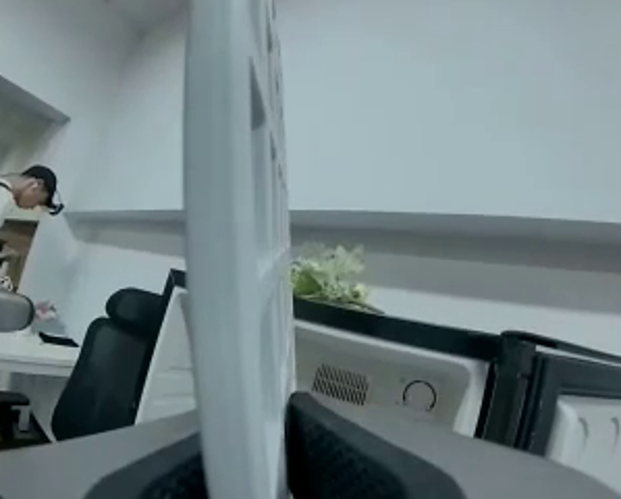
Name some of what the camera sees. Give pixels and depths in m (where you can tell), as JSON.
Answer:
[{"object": "fridge", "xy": [387, 377], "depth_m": 0.428}, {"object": "shelf", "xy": [239, 142]}]

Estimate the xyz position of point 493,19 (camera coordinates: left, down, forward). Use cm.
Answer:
(-54.1, -66.1, 73.1)

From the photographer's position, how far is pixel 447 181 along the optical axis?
2.187 feet

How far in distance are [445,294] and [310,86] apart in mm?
769

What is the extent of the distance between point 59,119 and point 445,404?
2786 mm

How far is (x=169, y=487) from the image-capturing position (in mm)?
62

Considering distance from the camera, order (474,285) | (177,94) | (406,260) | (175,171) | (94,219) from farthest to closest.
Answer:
(94,219)
(177,94)
(175,171)
(406,260)
(474,285)

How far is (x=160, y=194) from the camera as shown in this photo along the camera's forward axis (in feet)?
3.92

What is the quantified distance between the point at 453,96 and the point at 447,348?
725 mm

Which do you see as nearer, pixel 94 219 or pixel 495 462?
pixel 495 462

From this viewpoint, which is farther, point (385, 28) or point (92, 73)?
point (92, 73)

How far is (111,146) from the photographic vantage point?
1.66 meters

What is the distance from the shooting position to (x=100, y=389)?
975mm

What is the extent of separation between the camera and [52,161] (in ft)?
5.69

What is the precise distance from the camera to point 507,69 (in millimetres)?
672

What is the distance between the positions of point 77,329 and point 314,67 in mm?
1752

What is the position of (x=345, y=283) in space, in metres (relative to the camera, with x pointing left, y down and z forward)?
(-0.063, 0.060, 0.552)

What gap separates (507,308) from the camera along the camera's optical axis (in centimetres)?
63.4
